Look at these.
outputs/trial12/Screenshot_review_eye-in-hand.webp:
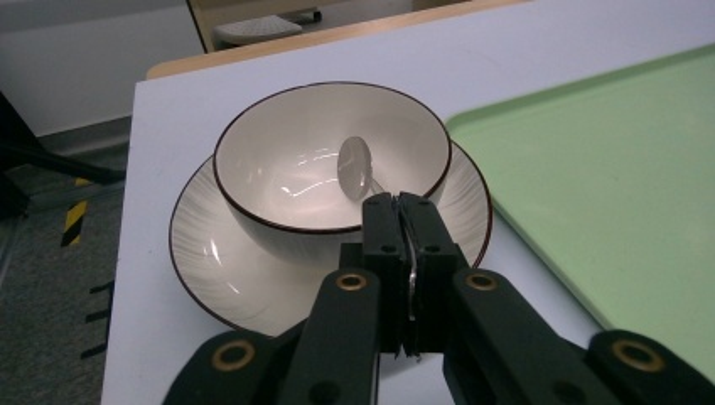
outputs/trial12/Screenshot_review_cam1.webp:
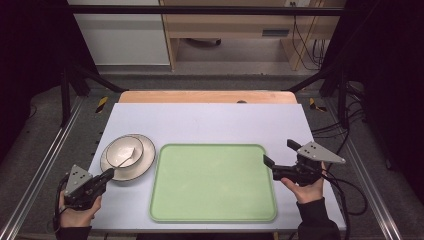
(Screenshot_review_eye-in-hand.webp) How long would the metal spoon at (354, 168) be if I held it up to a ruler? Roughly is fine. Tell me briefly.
It's about 0.04 m long.
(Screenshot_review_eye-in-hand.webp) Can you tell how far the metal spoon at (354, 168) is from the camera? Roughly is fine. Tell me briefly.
About 0.21 m from the camera.
